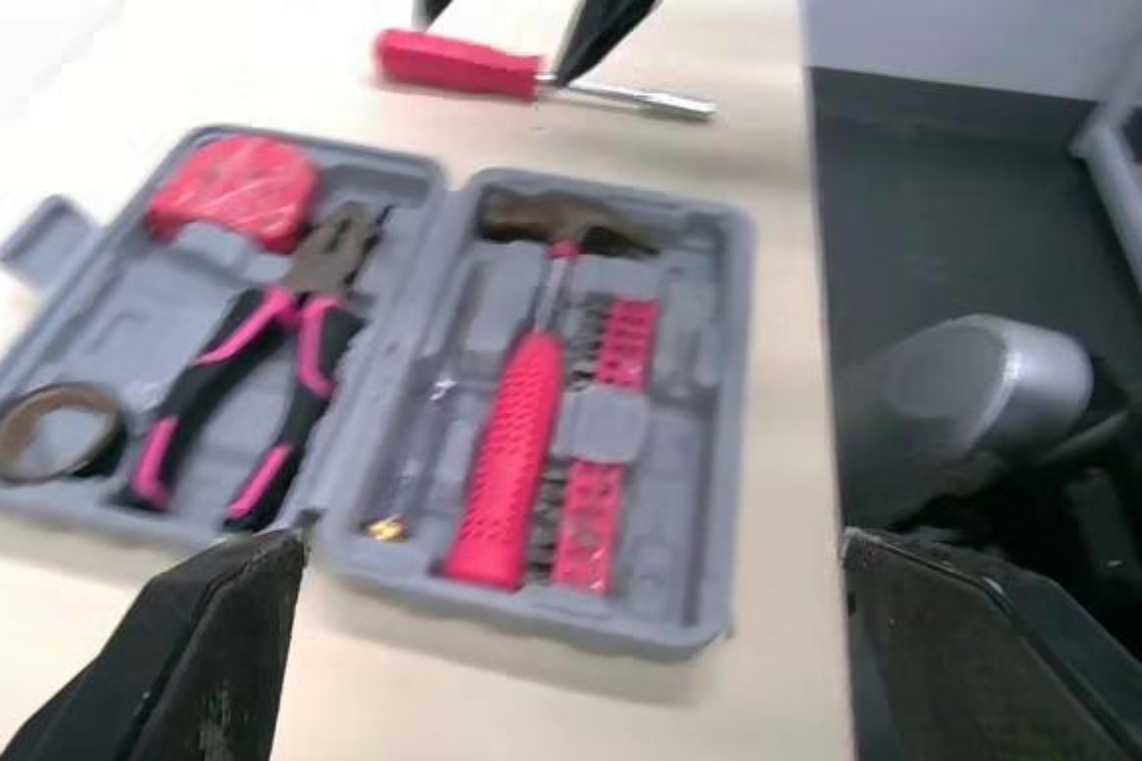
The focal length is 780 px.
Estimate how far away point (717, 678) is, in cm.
22.3
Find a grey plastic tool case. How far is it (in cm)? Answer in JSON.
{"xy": [128, 330], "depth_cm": 28.3}
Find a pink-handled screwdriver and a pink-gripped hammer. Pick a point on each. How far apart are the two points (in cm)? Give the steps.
Pink-handled screwdriver: at (449, 58), depth ≈ 38.3 cm
Pink-gripped hammer: at (507, 448), depth ≈ 24.3 cm
Offset across the image ≈ 20.0 cm
Depth offset = 38.3 − 24.3 = 14.0 cm
Total distance = √(offset across the image² + depth offset²) = √(20.0² + 14.0²) = 24.4 cm
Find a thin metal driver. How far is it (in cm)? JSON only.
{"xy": [412, 473], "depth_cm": 24.3}
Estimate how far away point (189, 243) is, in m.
0.30
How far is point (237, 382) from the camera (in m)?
0.27
